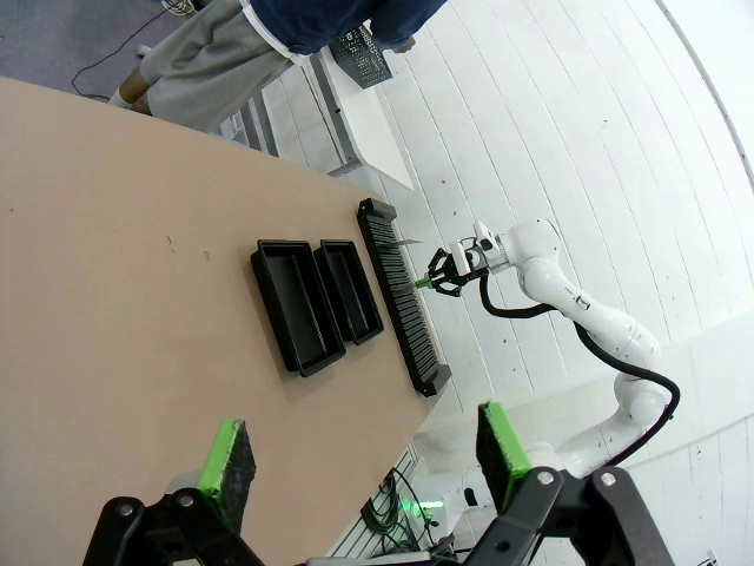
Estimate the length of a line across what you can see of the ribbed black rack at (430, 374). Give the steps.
True size ≈ 47.7 cm
Edges: (370, 199), (436, 392)
Size in pixels = √((436 - 370)² + (392 - 199)²) = 204 px
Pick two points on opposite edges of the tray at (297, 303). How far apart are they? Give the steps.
True size ≈ 18.9 cm
Edges: (277, 241), (319, 370)
Size in pixels = √((319 - 277)² + (370 - 241)²) = 136 px
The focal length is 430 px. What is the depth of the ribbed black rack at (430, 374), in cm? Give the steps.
Distance from the camera = focal length × true size / size in pixels = 430 × 47.7 / 204 = 100.5 cm
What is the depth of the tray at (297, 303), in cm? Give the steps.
Distance from the camera = focal length × true size / size in pixels = 430 × 18.9 / 136 = 59.8 cm
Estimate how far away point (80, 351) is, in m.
0.292
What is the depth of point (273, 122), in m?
2.544
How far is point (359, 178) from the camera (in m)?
2.300
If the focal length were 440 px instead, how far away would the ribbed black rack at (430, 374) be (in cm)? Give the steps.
Distance from the camera = focal length × true size / size in pixels = 440 × 47.7 / 204 = 102.9 cm
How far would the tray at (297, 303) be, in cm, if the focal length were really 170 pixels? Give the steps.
Distance from the camera = focal length × true size / size in pixels = 170 × 18.9 / 136 = 23.6 cm
